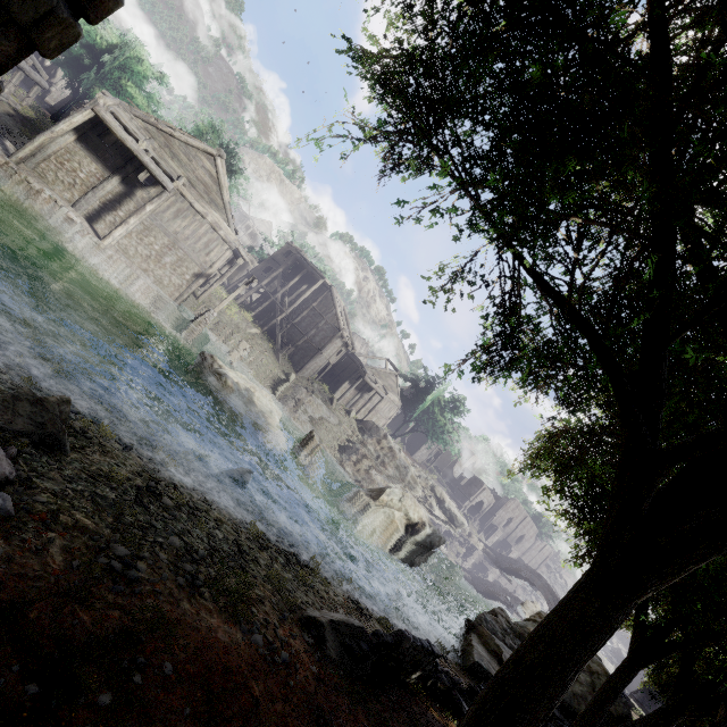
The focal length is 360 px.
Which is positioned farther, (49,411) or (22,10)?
(49,411)

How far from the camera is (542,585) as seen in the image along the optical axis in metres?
50.9

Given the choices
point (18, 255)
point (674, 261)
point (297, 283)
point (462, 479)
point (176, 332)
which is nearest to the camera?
point (674, 261)

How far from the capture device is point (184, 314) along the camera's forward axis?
942 inches

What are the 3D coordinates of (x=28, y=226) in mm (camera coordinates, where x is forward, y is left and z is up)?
(16703, 15372, 6290)

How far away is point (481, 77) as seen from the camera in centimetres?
351

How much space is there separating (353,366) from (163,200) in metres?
30.2

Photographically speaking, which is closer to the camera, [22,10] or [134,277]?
[22,10]

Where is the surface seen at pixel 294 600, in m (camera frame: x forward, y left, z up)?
(7.29, 1.38, -4.75)

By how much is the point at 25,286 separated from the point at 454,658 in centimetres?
1966

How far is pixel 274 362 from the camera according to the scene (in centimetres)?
3519

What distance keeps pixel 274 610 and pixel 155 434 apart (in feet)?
20.7

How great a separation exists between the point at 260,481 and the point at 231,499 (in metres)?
4.64

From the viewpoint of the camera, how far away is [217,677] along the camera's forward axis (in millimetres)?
3938

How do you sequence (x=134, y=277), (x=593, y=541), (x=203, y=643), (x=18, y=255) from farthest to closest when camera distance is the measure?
1. (x=134, y=277)
2. (x=18, y=255)
3. (x=593, y=541)
4. (x=203, y=643)

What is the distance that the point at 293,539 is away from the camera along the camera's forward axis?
11.4m

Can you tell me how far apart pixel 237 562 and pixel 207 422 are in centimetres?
971

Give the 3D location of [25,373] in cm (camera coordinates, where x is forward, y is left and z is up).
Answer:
(759, 705, -20)

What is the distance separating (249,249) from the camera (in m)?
46.6

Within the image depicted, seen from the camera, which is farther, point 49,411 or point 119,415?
point 119,415

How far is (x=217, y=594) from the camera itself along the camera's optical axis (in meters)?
5.18

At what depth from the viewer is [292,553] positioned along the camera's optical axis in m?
9.75

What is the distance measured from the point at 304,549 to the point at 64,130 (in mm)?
22211
